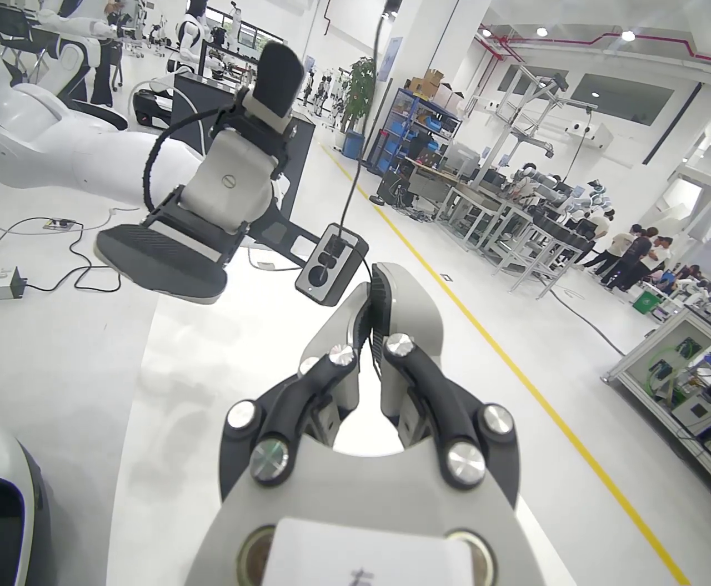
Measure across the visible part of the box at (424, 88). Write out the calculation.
Real size ≈ 47.8 cm
Edge pixels: (411, 82), (435, 94)
Size in the image = √((435 - 411)² + (94 - 82)²) = 27 px
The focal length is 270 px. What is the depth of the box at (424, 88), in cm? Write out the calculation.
Depth = focal length · real size / size in the image = 270 · 47.8 / 27 = 478.0 cm
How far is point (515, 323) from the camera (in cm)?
270.1
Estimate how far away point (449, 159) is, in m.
4.58
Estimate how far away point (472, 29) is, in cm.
417.5
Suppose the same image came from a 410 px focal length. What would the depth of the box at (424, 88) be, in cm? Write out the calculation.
Depth = focal length · real size / size in the image = 410 · 47.8 / 27 = 725.9 cm
